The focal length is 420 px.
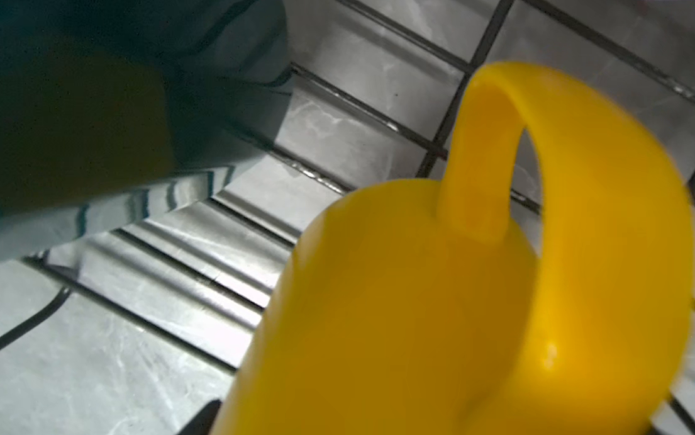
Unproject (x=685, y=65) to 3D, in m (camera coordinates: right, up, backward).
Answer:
(0.117, 0.049, -0.128)

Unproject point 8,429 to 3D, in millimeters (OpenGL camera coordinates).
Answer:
(-150, -88, -223)

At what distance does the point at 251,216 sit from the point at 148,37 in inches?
4.02

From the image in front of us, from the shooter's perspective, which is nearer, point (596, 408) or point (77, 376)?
point (596, 408)

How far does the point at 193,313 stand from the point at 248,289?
27mm

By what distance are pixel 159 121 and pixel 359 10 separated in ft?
0.232

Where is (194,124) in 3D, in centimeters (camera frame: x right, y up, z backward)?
(-3.2, 1.9, -9.4)

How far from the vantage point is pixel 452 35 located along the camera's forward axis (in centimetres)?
14.1

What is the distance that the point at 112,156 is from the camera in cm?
7.6

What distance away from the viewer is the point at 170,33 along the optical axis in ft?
0.265

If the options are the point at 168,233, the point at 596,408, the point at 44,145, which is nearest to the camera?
the point at 596,408

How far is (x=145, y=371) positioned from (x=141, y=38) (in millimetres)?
164

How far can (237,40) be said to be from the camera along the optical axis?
10.2 centimetres

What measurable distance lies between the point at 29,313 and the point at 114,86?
17.5 cm

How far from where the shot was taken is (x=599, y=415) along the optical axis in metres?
0.043

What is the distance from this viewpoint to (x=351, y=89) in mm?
153

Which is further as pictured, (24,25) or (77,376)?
(77,376)

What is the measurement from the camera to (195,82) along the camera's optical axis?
3.53 inches

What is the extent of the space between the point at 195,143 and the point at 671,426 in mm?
199

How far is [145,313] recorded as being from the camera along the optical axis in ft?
0.638

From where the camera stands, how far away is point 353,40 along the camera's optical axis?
0.148 metres

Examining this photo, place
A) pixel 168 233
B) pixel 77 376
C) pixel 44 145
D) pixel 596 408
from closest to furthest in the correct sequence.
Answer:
1. pixel 596 408
2. pixel 44 145
3. pixel 168 233
4. pixel 77 376
